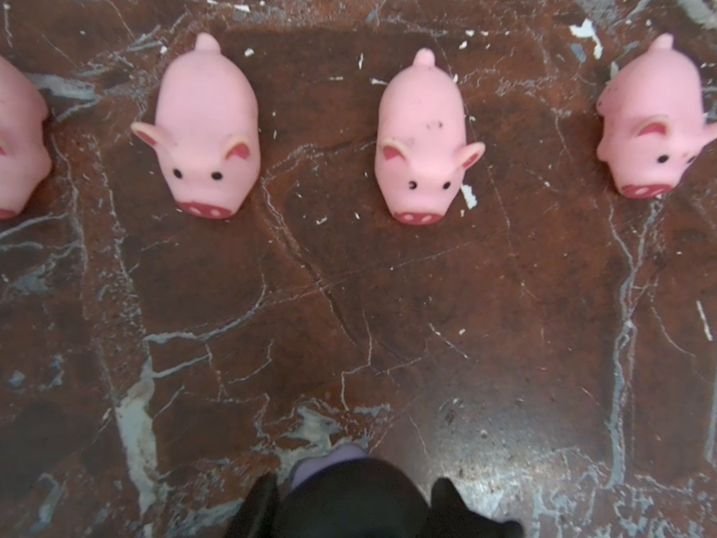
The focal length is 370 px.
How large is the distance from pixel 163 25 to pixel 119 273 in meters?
0.09

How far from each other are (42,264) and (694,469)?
0.25 metres

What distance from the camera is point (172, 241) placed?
0.434 feet

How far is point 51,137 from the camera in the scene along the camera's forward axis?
0.441 feet

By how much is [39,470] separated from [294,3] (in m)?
0.18

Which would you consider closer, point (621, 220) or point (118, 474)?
point (118, 474)

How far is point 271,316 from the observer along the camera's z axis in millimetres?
131

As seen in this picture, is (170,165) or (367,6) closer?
(170,165)

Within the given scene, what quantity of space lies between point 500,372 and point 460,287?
0.107ft

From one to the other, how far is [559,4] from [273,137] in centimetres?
13.3

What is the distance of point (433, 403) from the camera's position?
0.430 ft

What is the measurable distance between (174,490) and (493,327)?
0.400 ft

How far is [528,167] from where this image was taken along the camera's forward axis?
14.9 cm

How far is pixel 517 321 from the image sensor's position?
0.14m

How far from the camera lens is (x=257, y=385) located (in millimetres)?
127

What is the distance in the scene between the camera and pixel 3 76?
11.6cm

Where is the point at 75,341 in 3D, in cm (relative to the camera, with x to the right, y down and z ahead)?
(-9.4, 2.3, 12.4)

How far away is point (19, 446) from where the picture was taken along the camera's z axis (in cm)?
11.8

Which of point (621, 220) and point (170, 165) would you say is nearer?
point (170, 165)

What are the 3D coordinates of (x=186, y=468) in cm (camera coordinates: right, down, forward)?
(-5.7, 6.2, 12.1)

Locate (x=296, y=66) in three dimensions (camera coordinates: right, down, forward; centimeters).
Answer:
(-2.4, -7.2, 14.7)
